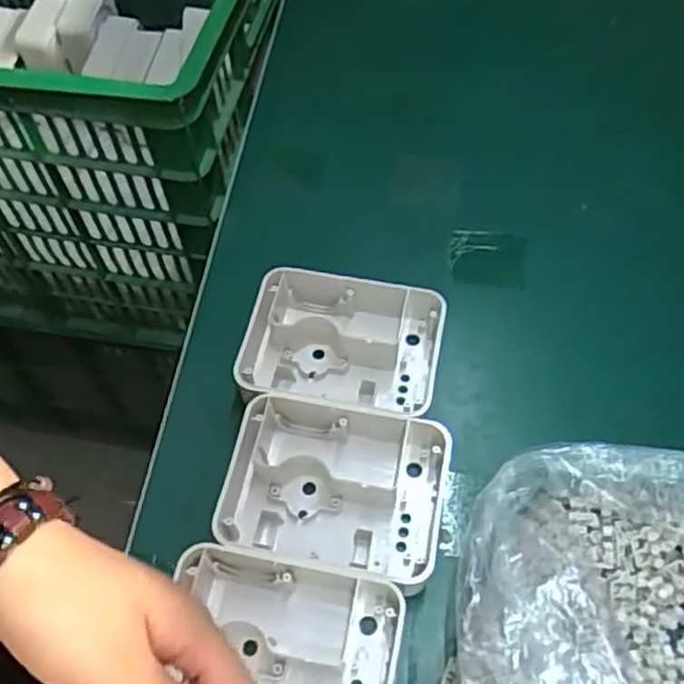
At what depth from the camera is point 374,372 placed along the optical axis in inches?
19.16

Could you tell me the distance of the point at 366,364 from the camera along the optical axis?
48.8cm

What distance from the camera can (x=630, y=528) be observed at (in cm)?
40.5

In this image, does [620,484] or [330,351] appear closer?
[620,484]

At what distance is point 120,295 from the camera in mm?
834

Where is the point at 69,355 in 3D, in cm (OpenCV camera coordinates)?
(-39.6, 1.9, 103.7)

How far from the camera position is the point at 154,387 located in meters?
1.031

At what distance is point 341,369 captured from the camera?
0.490 meters

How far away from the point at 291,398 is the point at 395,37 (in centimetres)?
44.4

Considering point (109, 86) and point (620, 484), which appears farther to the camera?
point (109, 86)

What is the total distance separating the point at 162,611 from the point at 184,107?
1.438ft

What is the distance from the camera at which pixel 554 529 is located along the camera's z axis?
0.402m

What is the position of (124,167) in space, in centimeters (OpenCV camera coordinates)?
(-19.2, -15.4, 63.1)

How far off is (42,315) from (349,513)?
0.623 metres

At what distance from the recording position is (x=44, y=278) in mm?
839

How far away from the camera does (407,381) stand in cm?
48.7

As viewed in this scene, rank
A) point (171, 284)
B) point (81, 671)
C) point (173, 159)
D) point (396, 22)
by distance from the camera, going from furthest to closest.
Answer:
point (171, 284) → point (396, 22) → point (173, 159) → point (81, 671)

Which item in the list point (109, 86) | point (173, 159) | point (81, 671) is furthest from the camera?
point (173, 159)

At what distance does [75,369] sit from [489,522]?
32.42 inches

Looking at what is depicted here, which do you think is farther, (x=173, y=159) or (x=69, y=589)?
(x=173, y=159)

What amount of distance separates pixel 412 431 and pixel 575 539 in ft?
0.377

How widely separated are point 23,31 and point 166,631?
2.899ft

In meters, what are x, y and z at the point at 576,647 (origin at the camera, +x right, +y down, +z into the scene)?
(0.110, 0.144, 0.336)
